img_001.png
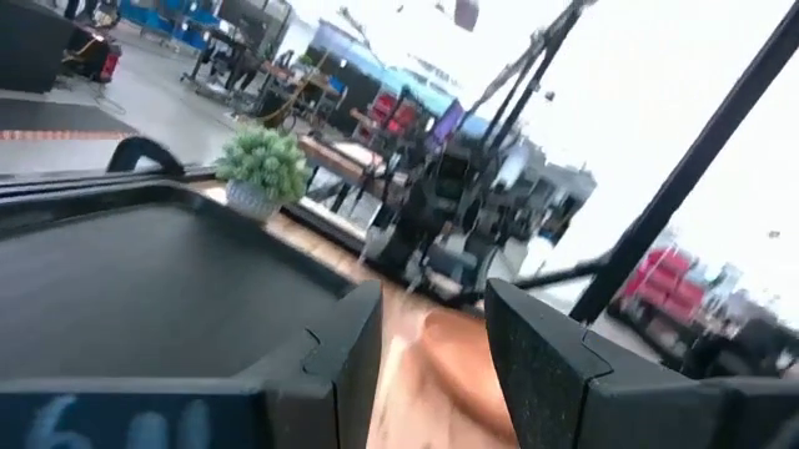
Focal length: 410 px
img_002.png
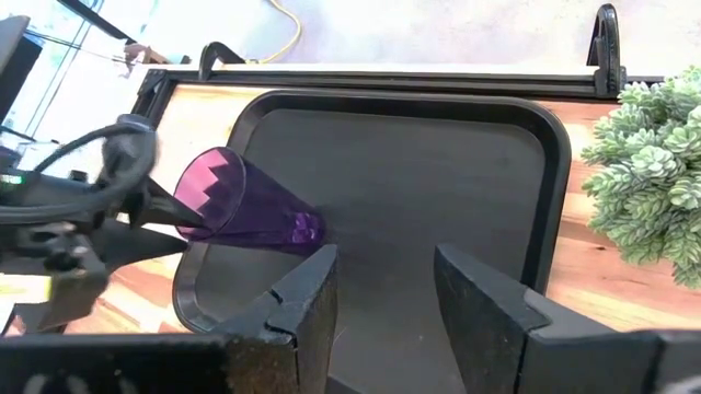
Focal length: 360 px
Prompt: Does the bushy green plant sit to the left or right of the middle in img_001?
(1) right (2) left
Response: 2

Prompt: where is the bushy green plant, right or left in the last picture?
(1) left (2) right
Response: 2

